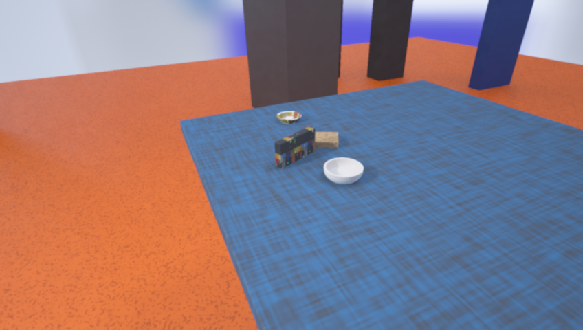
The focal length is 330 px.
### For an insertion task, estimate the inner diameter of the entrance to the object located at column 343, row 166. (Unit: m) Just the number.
0.055

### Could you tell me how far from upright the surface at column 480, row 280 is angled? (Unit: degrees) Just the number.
90

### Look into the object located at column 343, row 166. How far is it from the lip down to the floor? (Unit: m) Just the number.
0.013

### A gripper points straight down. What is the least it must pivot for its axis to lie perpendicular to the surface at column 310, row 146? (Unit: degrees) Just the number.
90

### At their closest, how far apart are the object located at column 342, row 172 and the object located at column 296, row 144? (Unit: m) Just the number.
0.060

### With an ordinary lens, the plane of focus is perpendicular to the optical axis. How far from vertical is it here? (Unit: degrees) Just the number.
29

